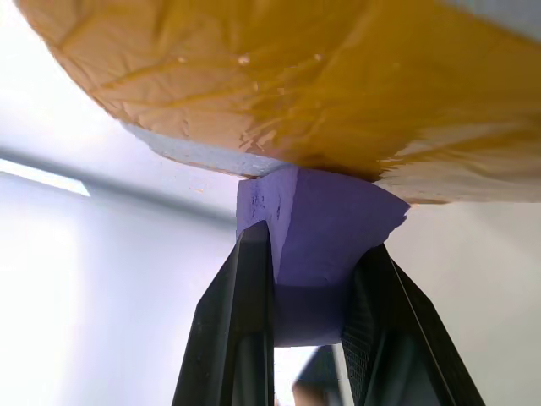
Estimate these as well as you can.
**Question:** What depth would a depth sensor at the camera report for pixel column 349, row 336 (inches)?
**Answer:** The depth is 2.9 in.

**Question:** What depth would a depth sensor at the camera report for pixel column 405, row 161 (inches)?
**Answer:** The depth is 2.3 in.

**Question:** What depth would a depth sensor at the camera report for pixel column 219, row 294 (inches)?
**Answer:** The depth is 2.5 in.

